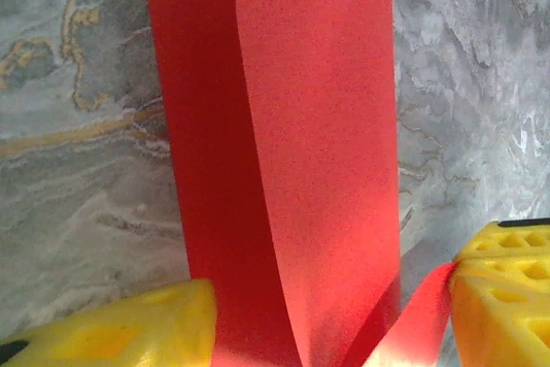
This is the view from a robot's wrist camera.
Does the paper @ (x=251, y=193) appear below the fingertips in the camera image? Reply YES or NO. NO
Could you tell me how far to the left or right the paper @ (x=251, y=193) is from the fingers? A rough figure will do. Left 0.02 metres
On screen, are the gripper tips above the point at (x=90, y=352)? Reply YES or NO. YES
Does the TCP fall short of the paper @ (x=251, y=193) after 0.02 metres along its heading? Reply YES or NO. NO
